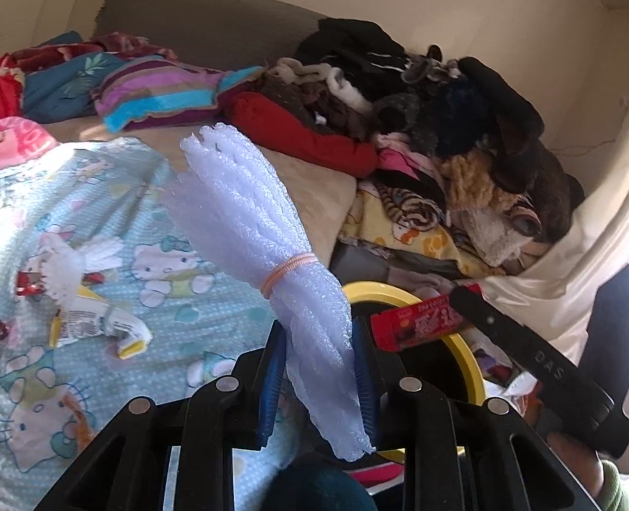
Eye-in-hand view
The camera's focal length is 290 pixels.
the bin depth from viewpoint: 377 mm
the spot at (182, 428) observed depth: 59 mm
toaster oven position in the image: no toaster oven visible
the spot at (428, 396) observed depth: 68 mm
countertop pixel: not in view
